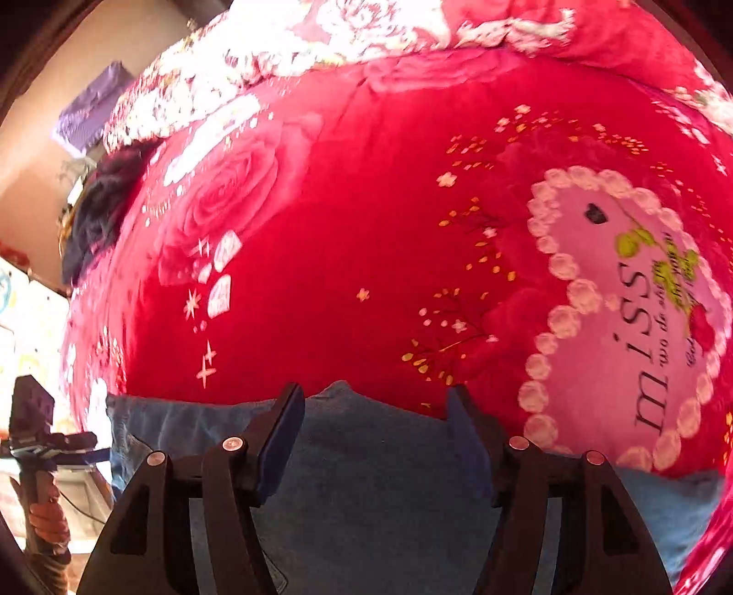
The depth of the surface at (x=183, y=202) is 30.2 cm.
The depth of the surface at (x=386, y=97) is 23.9 cm.
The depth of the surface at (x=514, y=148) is 17.9 cm.
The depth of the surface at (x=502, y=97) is 19.9 cm.
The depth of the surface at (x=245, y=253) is 22.4 cm.
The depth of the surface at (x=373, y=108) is 23.8 cm.
